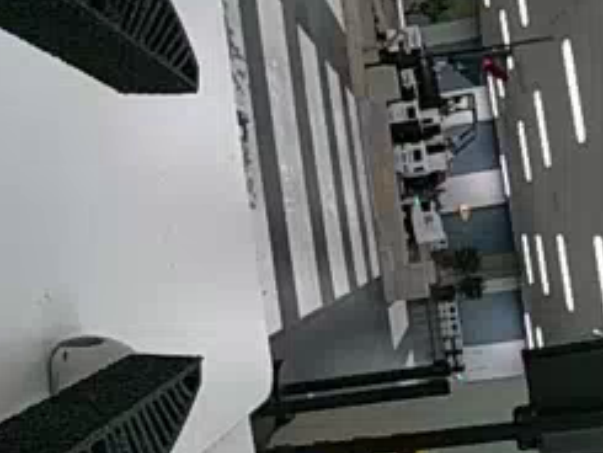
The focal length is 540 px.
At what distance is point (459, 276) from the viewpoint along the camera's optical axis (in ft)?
45.582

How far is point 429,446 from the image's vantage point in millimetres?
1494

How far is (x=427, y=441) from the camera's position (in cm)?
149.4

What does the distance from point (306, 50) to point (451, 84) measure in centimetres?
877.4

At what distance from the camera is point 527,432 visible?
1.398 meters

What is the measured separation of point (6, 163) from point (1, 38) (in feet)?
0.285

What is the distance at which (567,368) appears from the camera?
149.2cm

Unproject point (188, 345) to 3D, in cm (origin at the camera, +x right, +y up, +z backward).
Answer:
(-10.8, -11.7, -55.2)

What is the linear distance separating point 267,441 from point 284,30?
9.226ft

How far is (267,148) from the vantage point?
3.219 metres

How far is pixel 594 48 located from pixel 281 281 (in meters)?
4.261

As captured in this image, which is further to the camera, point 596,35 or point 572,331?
point 572,331

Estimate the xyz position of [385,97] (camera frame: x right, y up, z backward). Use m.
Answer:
(1.108, 1.703, -6.946)

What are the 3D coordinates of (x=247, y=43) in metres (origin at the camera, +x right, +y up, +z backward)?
(-0.298, 1.051, -3.140)

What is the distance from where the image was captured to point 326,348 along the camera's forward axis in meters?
3.805

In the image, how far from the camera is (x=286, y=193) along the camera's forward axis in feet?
11.277

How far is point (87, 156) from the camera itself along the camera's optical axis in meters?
0.452

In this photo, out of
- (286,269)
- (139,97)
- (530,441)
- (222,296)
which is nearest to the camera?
(139,97)

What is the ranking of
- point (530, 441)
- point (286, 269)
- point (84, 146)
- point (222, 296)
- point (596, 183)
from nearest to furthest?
point (84, 146) → point (222, 296) → point (530, 441) → point (286, 269) → point (596, 183)

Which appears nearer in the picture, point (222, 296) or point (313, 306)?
point (222, 296)

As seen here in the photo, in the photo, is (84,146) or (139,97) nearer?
(84,146)

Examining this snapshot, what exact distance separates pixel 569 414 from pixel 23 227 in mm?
1464

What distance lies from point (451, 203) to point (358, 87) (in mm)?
7902
